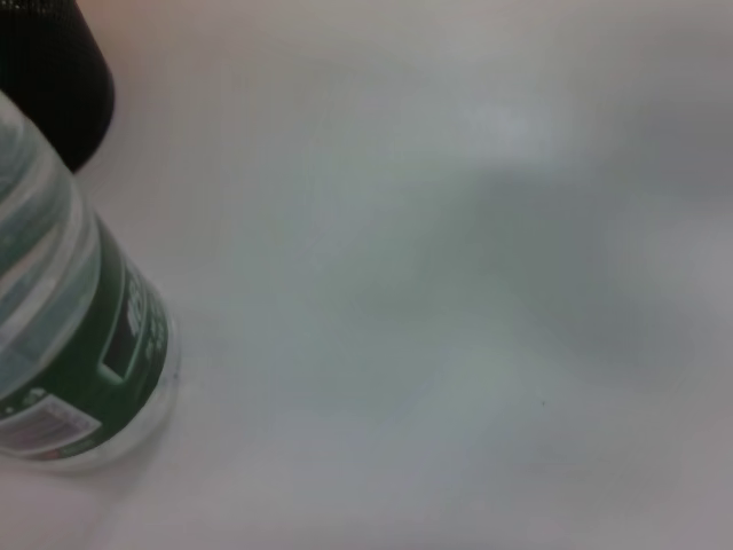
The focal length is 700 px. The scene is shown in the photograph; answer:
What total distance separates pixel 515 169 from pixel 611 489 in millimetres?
110

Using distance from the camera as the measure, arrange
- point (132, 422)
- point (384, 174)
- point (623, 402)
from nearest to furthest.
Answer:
1. point (132, 422)
2. point (623, 402)
3. point (384, 174)

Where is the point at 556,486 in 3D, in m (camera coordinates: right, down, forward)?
(0.058, 0.061, 0.206)

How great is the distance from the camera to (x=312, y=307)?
0.746 ft

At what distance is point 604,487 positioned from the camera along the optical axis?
0.206 m

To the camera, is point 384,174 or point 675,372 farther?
point 384,174

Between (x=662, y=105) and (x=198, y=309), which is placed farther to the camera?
(x=662, y=105)

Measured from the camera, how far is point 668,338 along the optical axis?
223mm

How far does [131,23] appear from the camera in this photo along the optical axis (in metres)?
0.273

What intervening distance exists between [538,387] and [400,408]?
1.71 inches

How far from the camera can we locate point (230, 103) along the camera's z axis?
25.8 cm

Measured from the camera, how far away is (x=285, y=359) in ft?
0.724

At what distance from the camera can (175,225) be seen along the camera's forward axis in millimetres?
239

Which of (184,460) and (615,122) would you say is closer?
(184,460)

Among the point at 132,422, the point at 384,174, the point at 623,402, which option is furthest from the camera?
the point at 384,174

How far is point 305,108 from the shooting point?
257 mm

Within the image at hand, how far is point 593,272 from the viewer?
23.2 centimetres

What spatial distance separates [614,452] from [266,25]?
197 millimetres

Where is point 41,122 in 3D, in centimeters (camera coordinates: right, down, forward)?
(-9.8, -4.8, 21.8)

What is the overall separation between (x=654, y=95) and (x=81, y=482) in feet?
0.769

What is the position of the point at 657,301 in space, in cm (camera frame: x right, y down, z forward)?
(9.7, 0.8, 22.8)

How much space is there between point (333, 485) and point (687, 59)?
203 mm

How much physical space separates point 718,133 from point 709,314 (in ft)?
0.232
